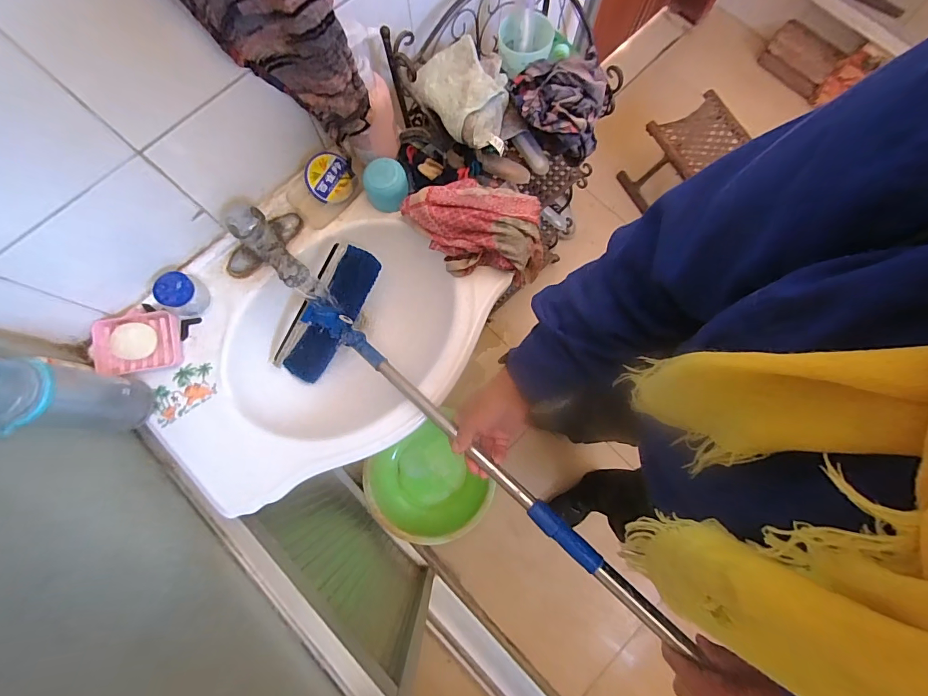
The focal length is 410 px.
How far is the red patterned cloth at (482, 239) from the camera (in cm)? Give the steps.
Edge pixels: (400, 212), (541, 238)
Real size ≈ 20.7 cm
Size in pixels = √((541 - 400)² + (238 - 212)²) = 143 px
Distance from the camera = focal length × real size / size in pixels = 410 × 20.7 / 143 = 59.3 cm
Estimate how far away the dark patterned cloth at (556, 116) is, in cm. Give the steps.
Edge pixels: (575, 55), (575, 165)
Real size ≈ 17.1 cm
Size in pixels = 165 - 55 = 110 px
Distance from the camera = focal length × real size / size in pixels = 410 × 17.1 / 110 = 63.7 cm
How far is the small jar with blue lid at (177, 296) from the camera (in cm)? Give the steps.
Edge pixels: (151, 293), (209, 293)
Real size ≈ 8.3 cm
Size in pixels = 209 - 151 = 58 px
Distance from the camera = focal length × real size / size in pixels = 410 × 8.3 / 58 = 58.7 cm
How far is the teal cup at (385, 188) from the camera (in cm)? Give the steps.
Edge pixels: (385, 157), (385, 213)
Real size ≈ 8.2 cm
Size in pixels = 213 - 157 = 56 px
Distance from the camera = focal length × real size / size in pixels = 410 × 8.2 / 56 = 60.0 cm
